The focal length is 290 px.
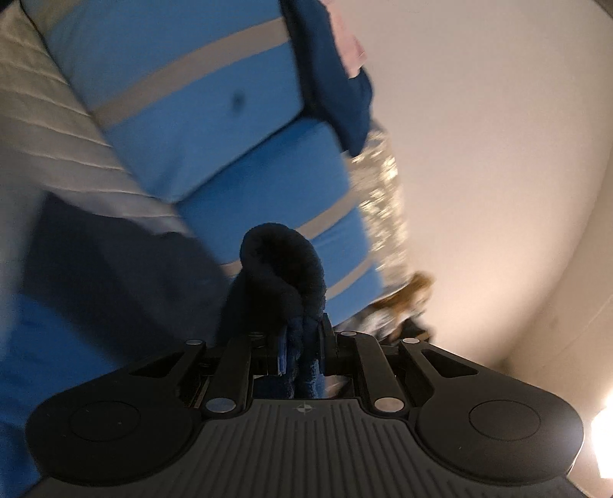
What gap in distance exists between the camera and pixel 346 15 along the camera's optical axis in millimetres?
529

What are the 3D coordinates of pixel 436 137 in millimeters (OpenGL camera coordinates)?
(413, 380, -791)

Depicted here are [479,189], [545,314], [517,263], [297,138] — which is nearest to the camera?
[297,138]

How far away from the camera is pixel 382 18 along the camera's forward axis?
0.532m

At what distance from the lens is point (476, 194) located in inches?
37.76

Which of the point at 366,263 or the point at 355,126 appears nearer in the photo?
the point at 355,126

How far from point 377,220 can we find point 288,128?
399 millimetres

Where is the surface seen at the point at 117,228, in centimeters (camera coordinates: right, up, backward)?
(-22.2, 3.2, -27.7)

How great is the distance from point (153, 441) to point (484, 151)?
3.632 ft

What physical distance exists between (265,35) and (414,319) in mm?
1344

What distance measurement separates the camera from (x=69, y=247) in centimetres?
19.5

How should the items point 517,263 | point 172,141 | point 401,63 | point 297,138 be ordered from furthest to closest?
point 517,263
point 401,63
point 297,138
point 172,141

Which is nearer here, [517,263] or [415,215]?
[415,215]

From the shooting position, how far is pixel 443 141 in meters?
0.798

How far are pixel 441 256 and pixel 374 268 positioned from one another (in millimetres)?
594

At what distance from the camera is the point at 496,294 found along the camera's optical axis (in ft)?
4.985

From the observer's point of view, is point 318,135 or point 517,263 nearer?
point 318,135

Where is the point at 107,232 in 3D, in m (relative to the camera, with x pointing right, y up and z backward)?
(-0.221, 0.026, -0.256)

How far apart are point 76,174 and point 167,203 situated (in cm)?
18.9

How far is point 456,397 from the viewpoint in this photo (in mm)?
58

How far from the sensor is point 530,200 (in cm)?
99.7

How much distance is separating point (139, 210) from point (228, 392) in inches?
15.92

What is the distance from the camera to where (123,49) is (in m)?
0.225
